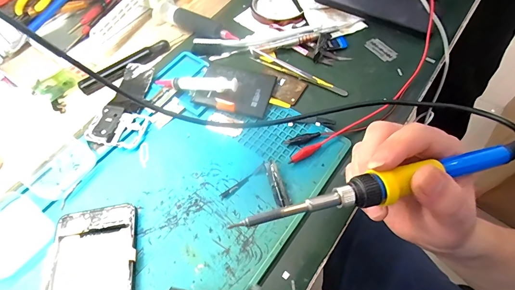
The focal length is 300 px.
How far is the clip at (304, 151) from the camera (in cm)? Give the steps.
Edge pixels: (290, 162), (322, 142)
Actual span across the line of sight ≈ 3.9 cm
Apparent span = √((322 − 290)² + (162 − 142)²) = 38 px
Distance from the camera = focal length × actual span ÷ apparent span = 300 × 3.9 ÷ 38 = 30.8 cm
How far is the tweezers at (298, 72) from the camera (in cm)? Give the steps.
Edge pixels: (249, 51), (348, 93)
Actual span across the line of sight ≈ 13.1 cm
Apparent span = √((348 − 249)² + (93 − 51)²) = 108 px
Distance from the camera = focal length × actual span ÷ apparent span = 300 × 13.1 ÷ 108 = 36.4 cm
